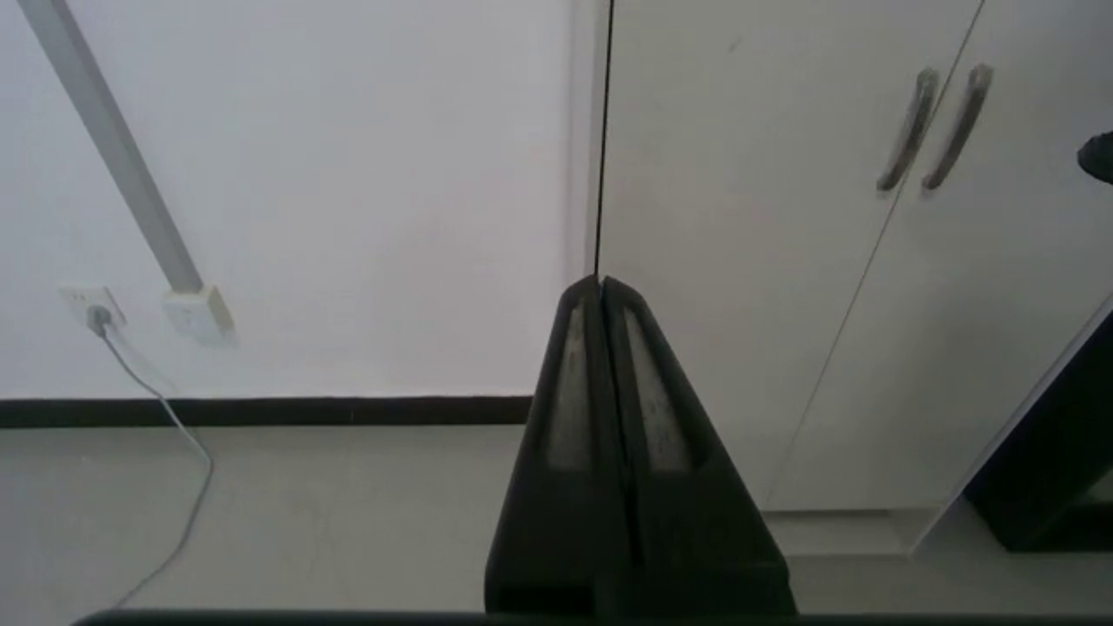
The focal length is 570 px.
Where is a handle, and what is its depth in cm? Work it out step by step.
Pixel: (917, 115)
Edge pixels: (888, 190), (933, 71)
Span in pixels = sqrt((933 - 888)^2 + (190 - 71)^2) = 127 px
True span: about 9.8 cm
Depth = focal length * true span / span in pixels = 570 * 9.8 / 127 = 44.0 cm
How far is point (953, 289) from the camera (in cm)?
57.6
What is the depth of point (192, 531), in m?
0.942
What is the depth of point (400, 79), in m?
0.722
